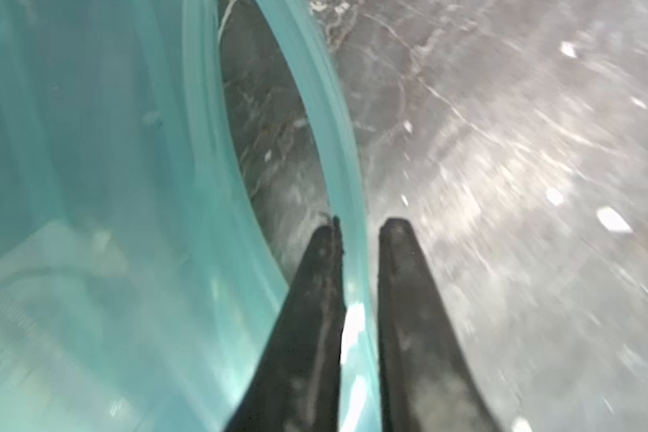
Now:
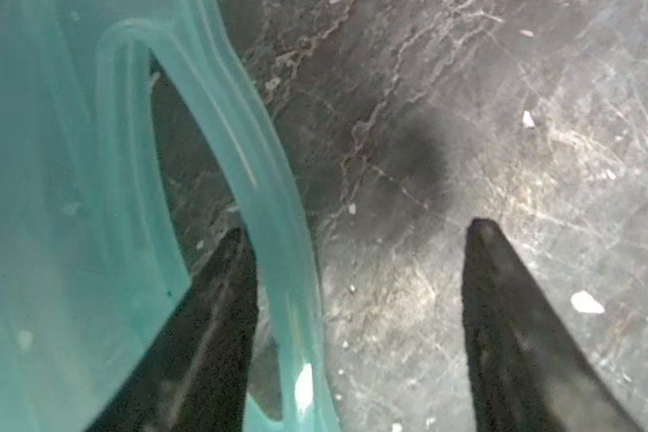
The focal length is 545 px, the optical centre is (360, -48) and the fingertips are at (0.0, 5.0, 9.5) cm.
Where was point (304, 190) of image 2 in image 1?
[364, 109]
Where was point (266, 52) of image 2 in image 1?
out of view
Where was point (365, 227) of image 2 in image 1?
[419, 144]
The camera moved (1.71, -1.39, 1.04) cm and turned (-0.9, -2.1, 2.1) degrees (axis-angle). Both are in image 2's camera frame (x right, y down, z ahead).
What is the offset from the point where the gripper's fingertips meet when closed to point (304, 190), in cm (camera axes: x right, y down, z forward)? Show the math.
In image 1: (364, 109)
Lens distortion: small
Corrected for the turn = (364, 109) rotated by (0.9, 2.1, -2.1) degrees = (390, 99)
Shift in y = 99 - 190 = -91 px
Pixels from centre = 99 - (-48) = 147 px
Depth = (focal length × move down - pixels from centre × move ahead) / shift = (545 × (-1.39) - 147 × 1.04) / (-91) = (-757.55 - 152.88) / (-91) = -910.43 / (-91) = 10.0 cm
Right of the camera ≈ -1.0 cm
Down from the camera ≈ 4.1 cm
Offset = (right, down, depth) - fingertips = (-1.0, 4.1, 10.0) - (0.0, 5.0, 9.5) = (-1.0, -0.9, 0.5) cm
Would closing now pinch that exact spot? maybe
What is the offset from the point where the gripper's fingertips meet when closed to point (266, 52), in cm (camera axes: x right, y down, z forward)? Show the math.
In image 1: out of view, so can't triangulate
Depth ≈ 10.1 cm
Right of the camera ≈ -1.7 cm
Down from the camera ≈ 1.7 cm
Offset = (right, down, depth) - fingertips = (-1.7, 1.7, 10.1) - (0.0, 5.0, 9.5) = (-1.7, -3.3, 0.6) cm
Would closing now pinch that exact spot? no
